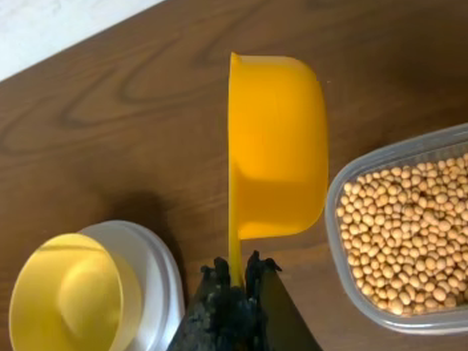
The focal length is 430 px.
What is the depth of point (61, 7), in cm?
50.7
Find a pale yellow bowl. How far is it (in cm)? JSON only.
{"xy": [76, 302], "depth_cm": 39.6}
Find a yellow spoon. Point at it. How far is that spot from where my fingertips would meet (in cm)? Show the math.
Where the fingertips would meet: at (226, 306), depth ≈ 9.5 cm
Yellow spoon: at (277, 108), depth ≈ 10.7 cm
Ahead = object depth - fingertip depth = 10.7 - 9.5 = 1.2 cm
Right of the fingertips ≈ 1.3 cm
Down from the fingertips ≈ -4.5 cm
Distance = √(ahead² + right² + down²) = √(1.2² + 1.3² + (-4.5)²) = 4.8 cm
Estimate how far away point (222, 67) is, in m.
0.461
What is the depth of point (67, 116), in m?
0.535
